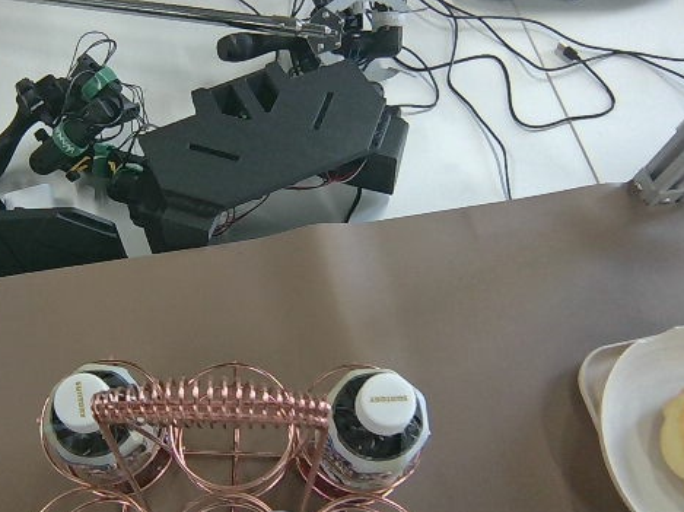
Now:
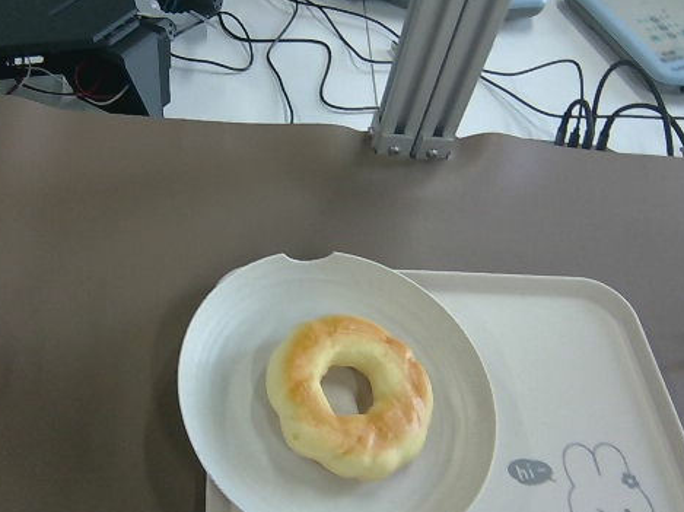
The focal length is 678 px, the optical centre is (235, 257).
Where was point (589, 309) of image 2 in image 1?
out of view
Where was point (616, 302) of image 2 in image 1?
out of view
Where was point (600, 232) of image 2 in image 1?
out of view
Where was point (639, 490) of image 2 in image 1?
out of view
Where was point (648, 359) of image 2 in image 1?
out of view
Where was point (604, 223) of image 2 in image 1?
out of view
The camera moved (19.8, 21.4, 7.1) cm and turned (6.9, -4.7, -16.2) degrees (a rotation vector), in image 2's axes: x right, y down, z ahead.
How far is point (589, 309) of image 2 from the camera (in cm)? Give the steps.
Same point in image 1: out of view, so can't triangulate
Depth by eye: about 47.4 cm
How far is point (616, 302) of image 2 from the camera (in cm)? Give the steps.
Same point in image 1: out of view, so can't triangulate
Depth by eye: about 47.9 cm
